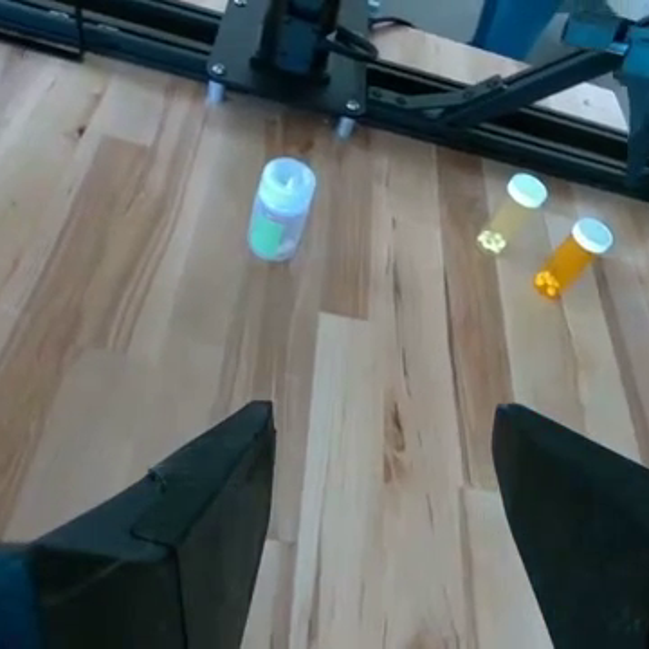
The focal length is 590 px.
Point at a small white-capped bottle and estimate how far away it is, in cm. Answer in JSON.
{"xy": [285, 195], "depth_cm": 33.8}
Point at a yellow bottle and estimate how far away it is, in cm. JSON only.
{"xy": [525, 199], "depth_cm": 39.2}
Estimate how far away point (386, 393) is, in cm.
34.6
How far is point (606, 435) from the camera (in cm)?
37.3
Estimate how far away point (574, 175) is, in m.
0.513
